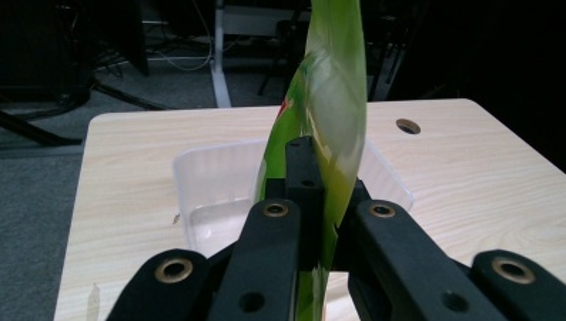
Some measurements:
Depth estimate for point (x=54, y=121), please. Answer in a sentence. From the lens, point (x=54, y=121) is about 1305 mm away.
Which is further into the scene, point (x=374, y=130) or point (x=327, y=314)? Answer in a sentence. Between point (x=327, y=314) and point (x=374, y=130), the one that lies farther from the camera is point (x=374, y=130).
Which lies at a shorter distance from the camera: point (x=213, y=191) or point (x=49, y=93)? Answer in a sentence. Of point (x=213, y=191) and point (x=49, y=93), the lower depth value goes to point (x=213, y=191).
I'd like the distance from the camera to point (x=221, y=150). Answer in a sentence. From the lens, point (x=221, y=150) is about 346 mm away.
